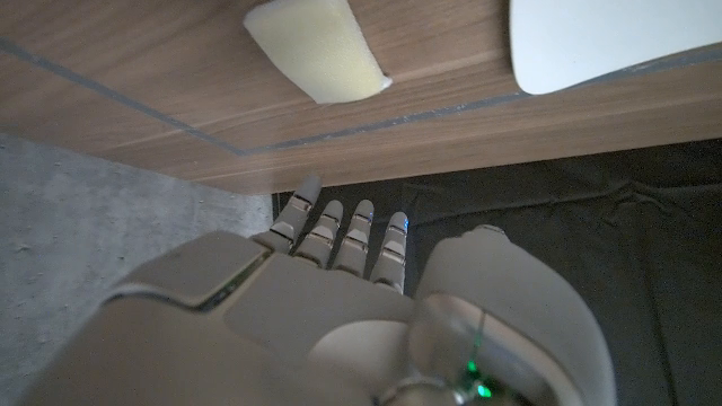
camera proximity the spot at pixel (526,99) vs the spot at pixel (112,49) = spot at pixel (112,49)
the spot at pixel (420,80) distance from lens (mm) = 252
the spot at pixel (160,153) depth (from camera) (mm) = 397
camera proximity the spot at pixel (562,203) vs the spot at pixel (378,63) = spot at pixel (378,63)
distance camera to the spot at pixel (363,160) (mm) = 461
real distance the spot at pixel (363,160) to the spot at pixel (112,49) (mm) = 330
